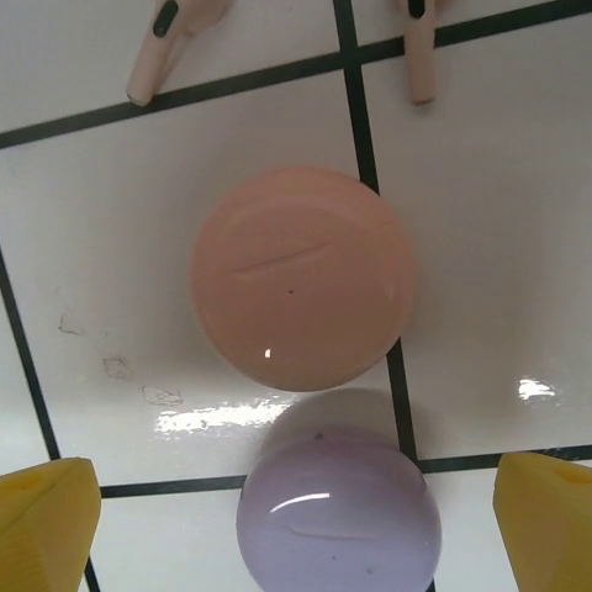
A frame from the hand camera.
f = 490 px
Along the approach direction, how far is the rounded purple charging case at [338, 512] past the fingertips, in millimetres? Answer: 10 mm
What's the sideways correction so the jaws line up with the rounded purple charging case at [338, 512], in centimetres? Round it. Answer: 1 cm right
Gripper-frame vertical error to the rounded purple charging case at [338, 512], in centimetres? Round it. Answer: 2 cm down
